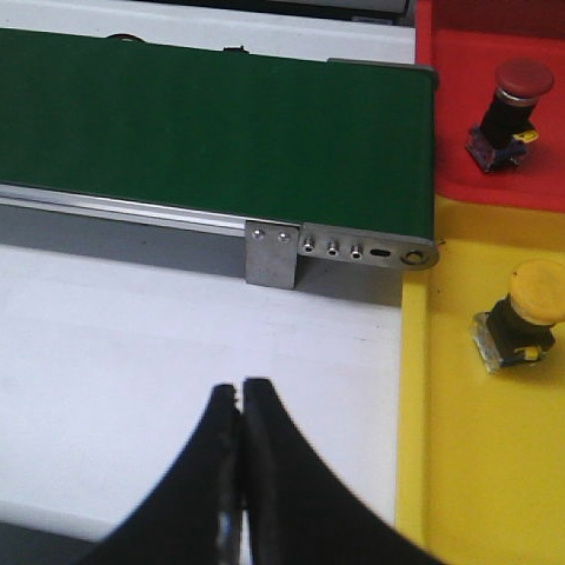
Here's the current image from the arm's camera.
- The bare long green belt at 304,158, the red button at 520,77: which is nearer to the fingertips?
1) the red button 2) the bare long green belt
- 2) the bare long green belt
- How much further along its pointing direction must the tool tip go to reach the level of the yellow tray at 507,477?
1) 4 cm 2) 17 cm 3) 8 cm 4) 2 cm
- 2) 17 cm
- Would a 30 cm advance of the TCP along its approach vector fall short of the yellow button at 547,293?
1) No 2) Yes
- 1) No
- How far must the end effector travel sideways and vertically to aim directly at the yellow tray at 507,477?
1) right: 15 cm, then up: 15 cm 2) right: 15 cm, then down: 15 cm 3) left: 15 cm, then down: 15 cm 4) left: 15 cm, then up: 15 cm
- 2) right: 15 cm, then down: 15 cm
- What side-to-side motion aligns the claw with the yellow button at 547,293?
1) right: 16 cm 2) left: 16 cm
- 1) right: 16 cm
